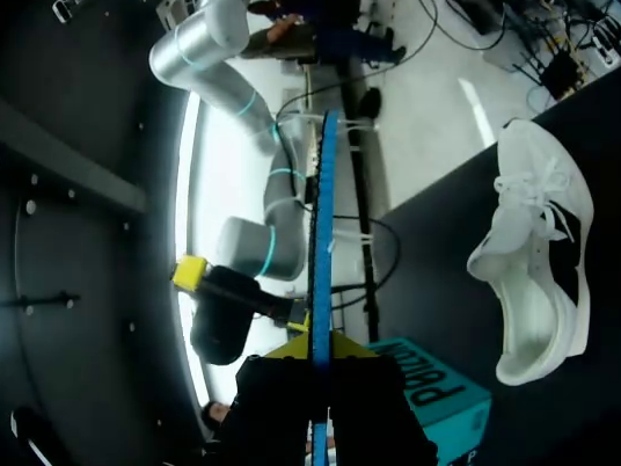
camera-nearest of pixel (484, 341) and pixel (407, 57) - Pixel (484, 341)
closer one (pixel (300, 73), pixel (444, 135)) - Pixel (444, 135)
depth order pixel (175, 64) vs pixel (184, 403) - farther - Pixel (184, 403)
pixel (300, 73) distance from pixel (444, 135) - 317 cm
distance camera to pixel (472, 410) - 25 cm
